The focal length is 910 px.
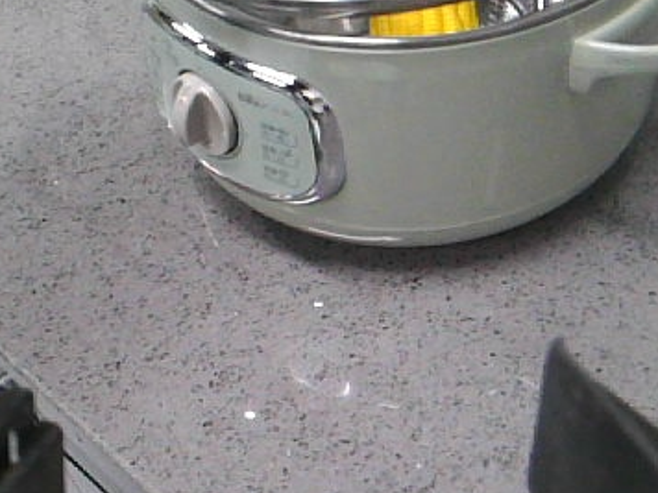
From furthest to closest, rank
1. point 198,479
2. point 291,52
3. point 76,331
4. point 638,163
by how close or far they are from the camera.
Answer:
point 638,163
point 76,331
point 198,479
point 291,52

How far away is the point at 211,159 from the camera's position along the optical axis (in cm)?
40.3

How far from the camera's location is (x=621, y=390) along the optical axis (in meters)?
0.388

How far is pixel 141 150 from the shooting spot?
49.9 centimetres

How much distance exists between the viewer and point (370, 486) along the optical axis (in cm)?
36.7

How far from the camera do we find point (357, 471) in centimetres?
37.1

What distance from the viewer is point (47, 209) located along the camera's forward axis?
0.475 metres

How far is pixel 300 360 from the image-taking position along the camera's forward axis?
40.5 centimetres

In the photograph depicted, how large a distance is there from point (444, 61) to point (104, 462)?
220 mm

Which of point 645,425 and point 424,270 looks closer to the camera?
point 645,425

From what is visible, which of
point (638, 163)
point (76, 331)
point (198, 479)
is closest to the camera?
point (198, 479)

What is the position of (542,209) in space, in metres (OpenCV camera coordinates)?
(0.095, -0.017, 0.413)

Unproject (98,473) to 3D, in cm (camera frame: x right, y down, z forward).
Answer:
(-10.3, 10.2, 41.1)

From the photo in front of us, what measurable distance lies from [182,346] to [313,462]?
0.083 meters

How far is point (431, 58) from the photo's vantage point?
1.089 ft

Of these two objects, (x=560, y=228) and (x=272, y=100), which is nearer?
(x=272, y=100)

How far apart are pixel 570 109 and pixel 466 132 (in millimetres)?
45

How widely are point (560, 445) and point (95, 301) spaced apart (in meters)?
0.355

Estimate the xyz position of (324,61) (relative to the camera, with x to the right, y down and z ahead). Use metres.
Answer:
(-0.002, -0.070, 0.340)

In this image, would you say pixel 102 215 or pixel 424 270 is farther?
pixel 102 215

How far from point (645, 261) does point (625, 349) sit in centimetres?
5.1

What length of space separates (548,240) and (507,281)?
1.25 inches

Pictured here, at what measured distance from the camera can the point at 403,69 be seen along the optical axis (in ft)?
1.100
